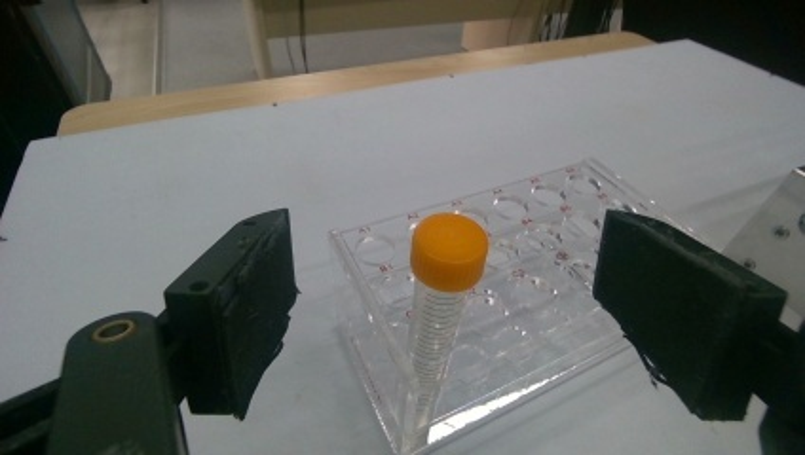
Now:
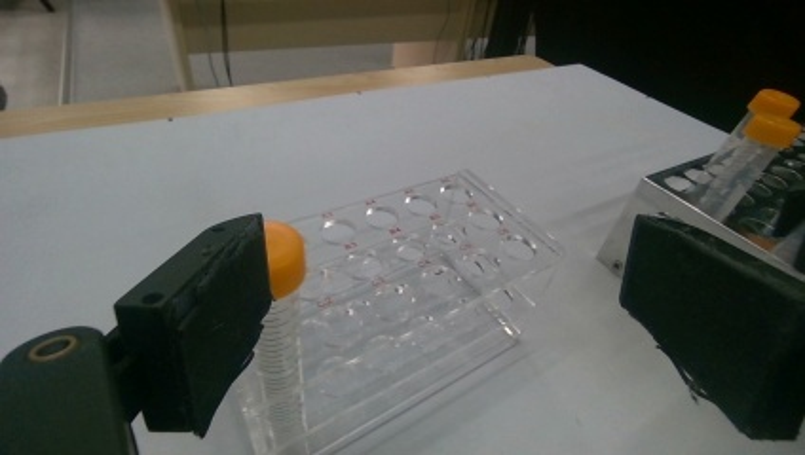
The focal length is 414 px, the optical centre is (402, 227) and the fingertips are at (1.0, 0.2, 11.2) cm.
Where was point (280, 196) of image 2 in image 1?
[386, 183]
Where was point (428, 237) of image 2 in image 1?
[559, 229]
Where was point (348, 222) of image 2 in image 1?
[477, 211]
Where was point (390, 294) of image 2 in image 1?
[527, 286]
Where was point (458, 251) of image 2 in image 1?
[593, 243]
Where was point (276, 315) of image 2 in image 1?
[441, 304]
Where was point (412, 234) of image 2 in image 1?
[542, 224]
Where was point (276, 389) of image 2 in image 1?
[427, 374]
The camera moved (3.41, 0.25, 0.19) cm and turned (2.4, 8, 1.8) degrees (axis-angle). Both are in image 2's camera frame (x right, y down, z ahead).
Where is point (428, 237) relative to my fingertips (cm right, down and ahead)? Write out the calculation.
In image 1: (559, 229)
Lens distortion: small
With the camera's turn undone = (559, 229) rotated by (-2.4, -8, -1.8) degrees = (496, 242)
Shift in x = 496 − 428 = 68 px
Pixels from centre = 496 − 402 = 94 px
Depth = (focal length × move right − pixels from centre × move ahead) / shift = (414 × 3.41 − 94 × 0.19) / 68 = (1411.74 − 17.86) / 68 = 1393.88 / 68 = 20.5 cm
Right of the camera = (x − centre x) × depth / focal length = (428 − 402) × 20.5 / 414 = 1.3 cm
Down from the camera = (y − centre y) × depth / focal length = (237 − 227) × 20.5 / 414 = 0.5 cm
Offset = (right, down, depth) − fingertips = (1.3, 0.5, 20.5) − (1.0, 0.2, 11.2) = (0.3, 0.3, 9.3) cm
If I closed now, would that point be between the fingertips? no
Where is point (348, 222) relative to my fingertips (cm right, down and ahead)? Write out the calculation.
In image 1: (477, 211)
Lens distortion: small
With the camera's turn undone = (477, 211) rotated by (-2.4, -8, -1.8) degrees = (418, 227)
Shift in x = 418 − 348 = 70 px
Pixels from centre = 418 − 402 = 16 px
Depth = (focal length × move right − pixels from centre × move ahead) / shift = (414 × 3.41 − 16 × 0.19) / 70 = (1411.74 − 3.04) / 70 = 1408.7 / 70 = 20.1 cm
Right of the camera = (x − centre x) × depth / focal length = (348 − 402) × 20.1 / 414 = -2.6 cm
Down from the camera = (y − centre y) × depth / focal length = (222 − 227) × 20.1 / 414 = -0.2 cm
Offset = (right, down, depth) − fingertips = (-2.6, -0.2, 20.1) − (1.0, 0.2, 11.2) = (-3.6, -0.4, 8.9) cm
If I closed now, would that point be between the fingertips? no
